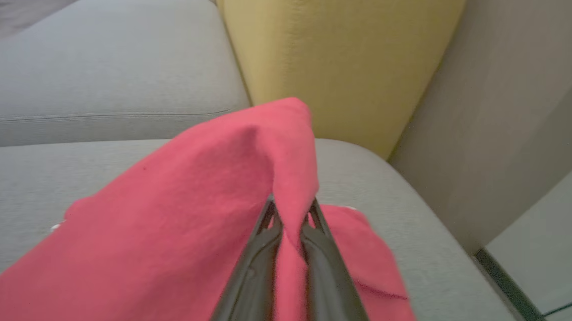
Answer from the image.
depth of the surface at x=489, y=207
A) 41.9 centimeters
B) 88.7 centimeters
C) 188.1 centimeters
A
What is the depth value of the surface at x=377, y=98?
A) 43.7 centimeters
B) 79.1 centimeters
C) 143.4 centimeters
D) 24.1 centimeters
A
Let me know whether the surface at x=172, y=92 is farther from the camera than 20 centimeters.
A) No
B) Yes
B
